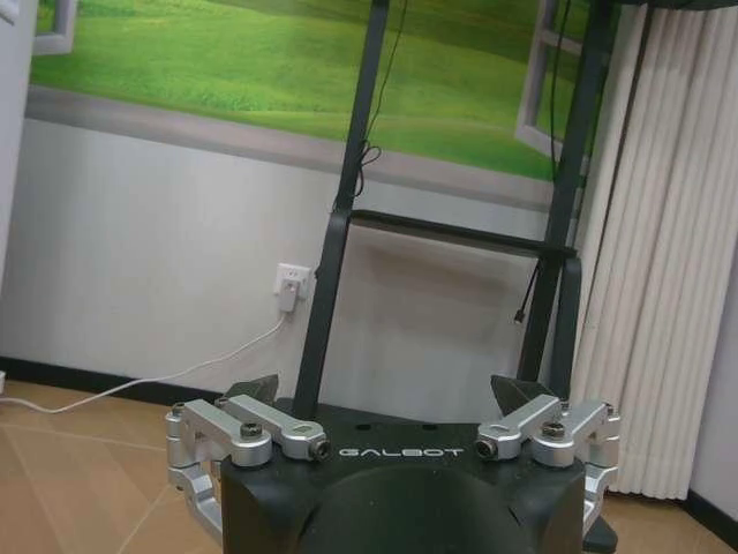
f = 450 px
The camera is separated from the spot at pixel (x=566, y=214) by 41.8 inches.
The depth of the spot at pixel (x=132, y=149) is 45.2 inches.
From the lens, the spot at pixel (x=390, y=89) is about 45.6 inches away.
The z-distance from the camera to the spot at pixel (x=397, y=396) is 48.3 inches.
